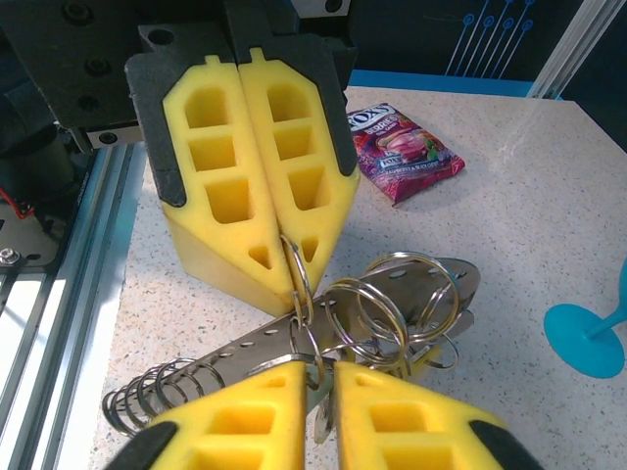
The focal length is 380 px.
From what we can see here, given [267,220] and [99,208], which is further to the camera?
[99,208]

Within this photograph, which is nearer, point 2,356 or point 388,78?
point 2,356

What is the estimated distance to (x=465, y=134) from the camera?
0.564m

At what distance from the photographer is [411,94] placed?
0.616 meters

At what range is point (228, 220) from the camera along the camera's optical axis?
0.325ft

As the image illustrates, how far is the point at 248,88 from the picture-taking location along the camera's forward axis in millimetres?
97

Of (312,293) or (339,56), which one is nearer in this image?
(312,293)

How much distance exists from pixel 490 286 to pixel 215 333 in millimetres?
272

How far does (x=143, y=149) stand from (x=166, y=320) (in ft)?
0.769

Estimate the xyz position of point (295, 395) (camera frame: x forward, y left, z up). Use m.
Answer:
(0.073, 0.004, -0.030)

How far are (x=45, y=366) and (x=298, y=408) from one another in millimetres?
296

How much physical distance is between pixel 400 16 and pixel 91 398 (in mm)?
649

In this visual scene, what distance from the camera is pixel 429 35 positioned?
638 mm

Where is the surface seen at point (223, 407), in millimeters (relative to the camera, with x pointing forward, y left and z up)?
(70, 17, -31)

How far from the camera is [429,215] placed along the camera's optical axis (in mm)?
441

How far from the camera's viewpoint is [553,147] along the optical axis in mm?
578

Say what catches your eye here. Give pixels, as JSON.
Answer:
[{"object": "keyring", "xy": [387, 294]}]

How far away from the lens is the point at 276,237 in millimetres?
92
